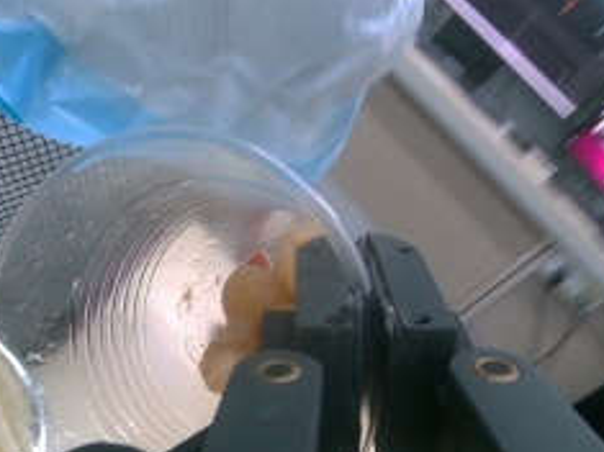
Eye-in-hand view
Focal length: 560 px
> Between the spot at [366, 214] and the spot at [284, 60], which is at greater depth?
The spot at [366, 214]
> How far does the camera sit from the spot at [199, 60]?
156 mm
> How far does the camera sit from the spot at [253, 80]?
165 mm
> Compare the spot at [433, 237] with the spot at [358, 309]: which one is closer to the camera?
The spot at [358, 309]
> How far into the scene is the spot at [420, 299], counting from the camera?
84 mm
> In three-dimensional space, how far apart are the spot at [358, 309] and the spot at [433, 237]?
1511 mm
